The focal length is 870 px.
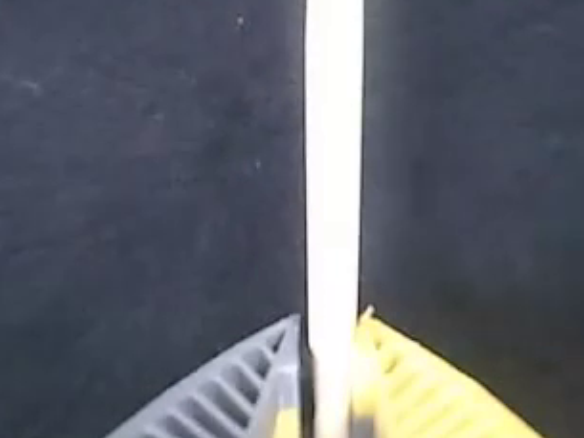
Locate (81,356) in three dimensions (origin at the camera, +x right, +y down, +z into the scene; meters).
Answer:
(-0.035, 0.023, 0.150)

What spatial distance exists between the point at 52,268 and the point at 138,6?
0.045 metres

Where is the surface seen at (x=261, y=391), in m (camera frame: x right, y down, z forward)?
(-0.004, 0.022, 0.112)

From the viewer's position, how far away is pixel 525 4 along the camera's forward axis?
0.418ft

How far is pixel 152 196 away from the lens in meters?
0.140

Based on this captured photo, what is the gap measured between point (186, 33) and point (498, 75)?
0.048m

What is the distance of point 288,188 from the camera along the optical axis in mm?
139

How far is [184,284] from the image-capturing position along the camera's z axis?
0.478ft

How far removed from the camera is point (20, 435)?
0.156 meters

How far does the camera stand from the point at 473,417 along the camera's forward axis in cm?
10.7

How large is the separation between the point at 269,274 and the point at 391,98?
1.40 inches

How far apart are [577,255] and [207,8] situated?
71 millimetres

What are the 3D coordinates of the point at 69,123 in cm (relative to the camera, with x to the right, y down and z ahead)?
(-3.4, -1.5, 13.7)

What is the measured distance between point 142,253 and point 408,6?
0.058 m

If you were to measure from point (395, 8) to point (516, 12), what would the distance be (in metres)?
0.018

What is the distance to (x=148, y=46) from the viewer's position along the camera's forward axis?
5.20 inches

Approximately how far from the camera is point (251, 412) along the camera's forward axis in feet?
0.358

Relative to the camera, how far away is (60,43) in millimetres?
132
